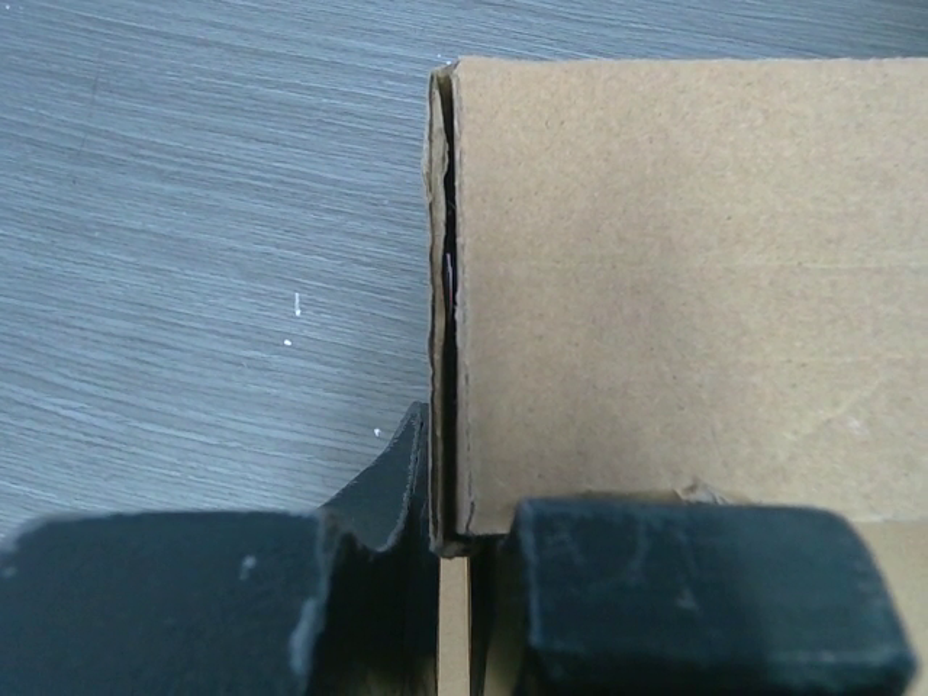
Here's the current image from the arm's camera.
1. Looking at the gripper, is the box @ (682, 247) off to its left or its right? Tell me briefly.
Right!
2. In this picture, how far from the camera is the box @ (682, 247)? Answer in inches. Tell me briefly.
Looks like 2.6 in.
